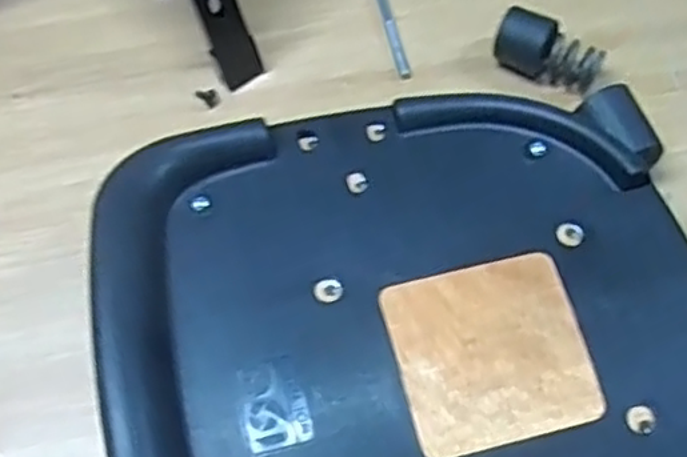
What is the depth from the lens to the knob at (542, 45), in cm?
70.7
